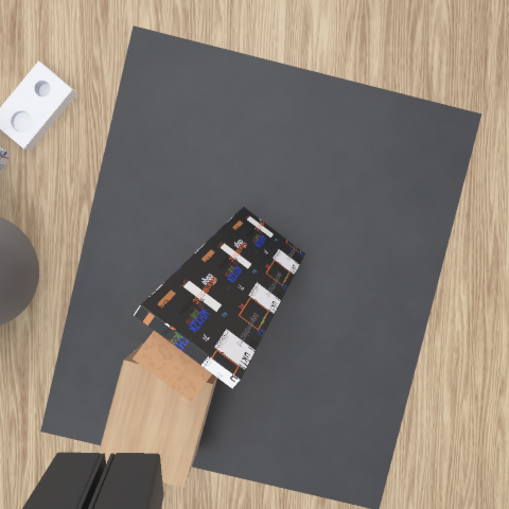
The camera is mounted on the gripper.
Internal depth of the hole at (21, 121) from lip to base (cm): 0.6 cm
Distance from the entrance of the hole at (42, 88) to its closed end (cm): 1.0 cm
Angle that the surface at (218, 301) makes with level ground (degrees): 66°
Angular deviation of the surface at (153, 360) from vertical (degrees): 90°
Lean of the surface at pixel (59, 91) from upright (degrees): 90°
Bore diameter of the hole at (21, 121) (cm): 2.0 cm
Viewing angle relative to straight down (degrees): 3°
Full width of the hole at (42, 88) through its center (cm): 1.5 cm
